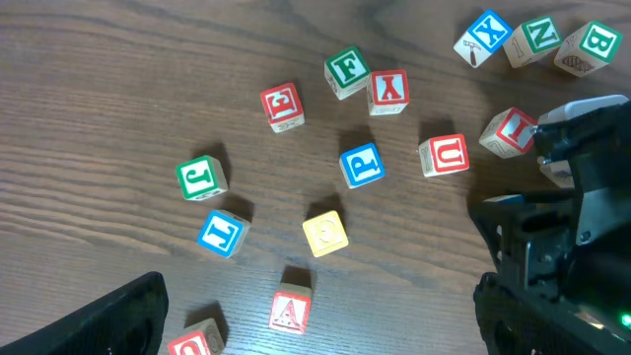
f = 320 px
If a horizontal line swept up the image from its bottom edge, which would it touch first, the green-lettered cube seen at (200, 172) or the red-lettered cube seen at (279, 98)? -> the green-lettered cube
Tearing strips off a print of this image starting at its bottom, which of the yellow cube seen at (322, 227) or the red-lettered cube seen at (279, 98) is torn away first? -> the yellow cube
